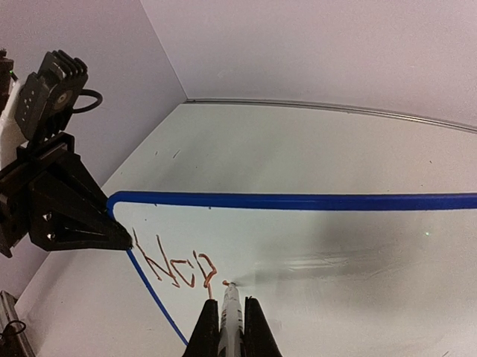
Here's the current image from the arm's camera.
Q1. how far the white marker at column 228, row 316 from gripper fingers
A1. 14 millimetres

